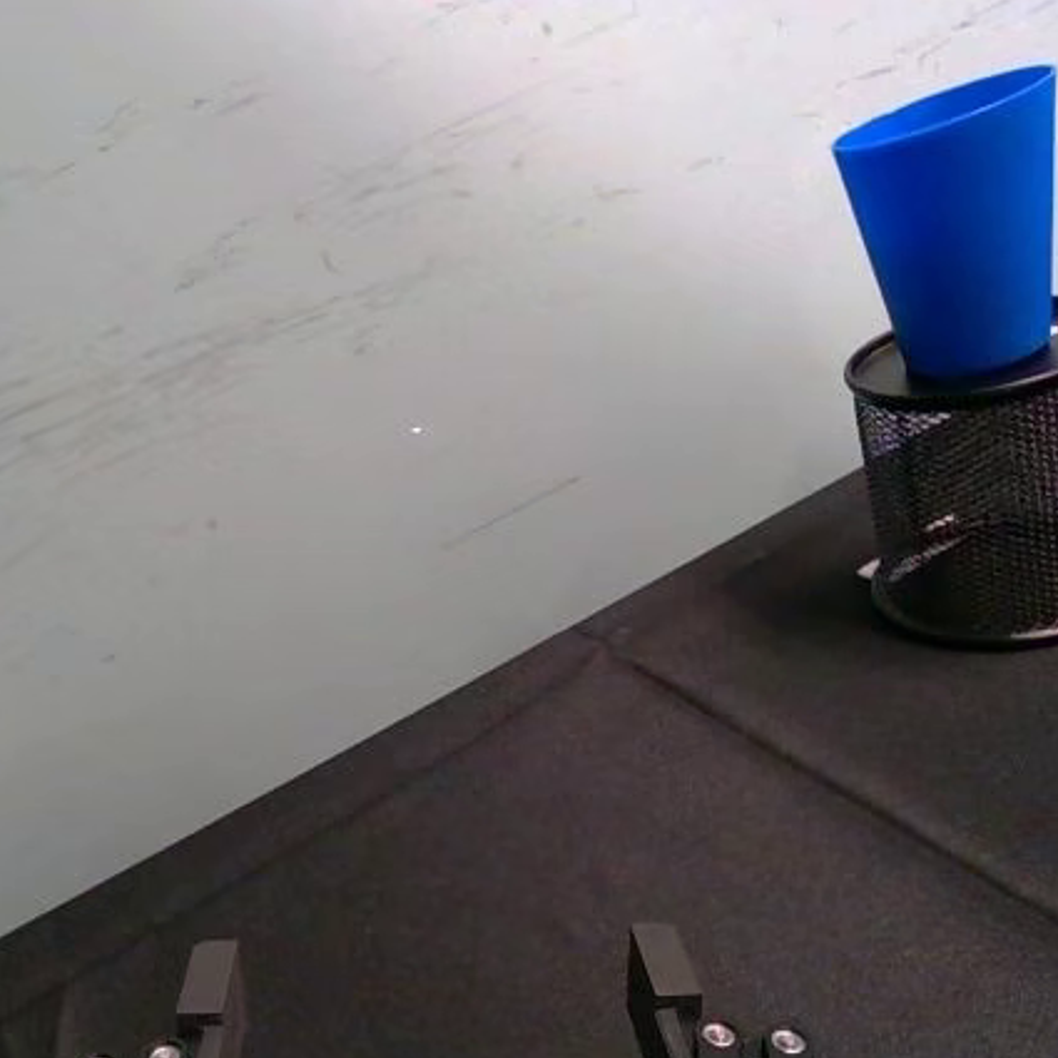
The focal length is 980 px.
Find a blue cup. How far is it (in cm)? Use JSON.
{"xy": [949, 173], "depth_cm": 29.0}
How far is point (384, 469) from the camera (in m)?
0.704
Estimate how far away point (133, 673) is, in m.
0.697
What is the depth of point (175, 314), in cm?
62.9
